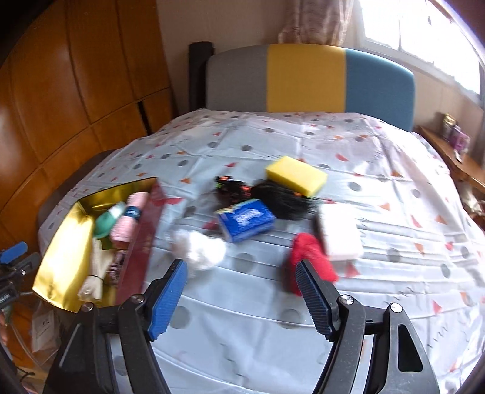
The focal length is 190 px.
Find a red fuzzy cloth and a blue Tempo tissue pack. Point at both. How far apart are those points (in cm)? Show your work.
Red fuzzy cloth: pixel (307, 246), depth ≈ 23.2 cm
Blue Tempo tissue pack: pixel (241, 220), depth ≈ 26.6 cm
Offset in the image plane ≈ 9.2 cm
Depth offset = 26.6 − 23.2 = 3.4 cm
Total distance = √(offset in the image plane² + depth offset²) = √(9.2² + 3.4²) = 9.8 cm
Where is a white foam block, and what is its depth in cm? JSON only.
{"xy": [337, 222], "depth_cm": 25.7}
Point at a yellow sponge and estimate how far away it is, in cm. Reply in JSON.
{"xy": [290, 173], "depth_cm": 33.4}
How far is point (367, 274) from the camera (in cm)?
20.9
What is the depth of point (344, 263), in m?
0.229
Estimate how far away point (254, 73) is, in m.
0.751
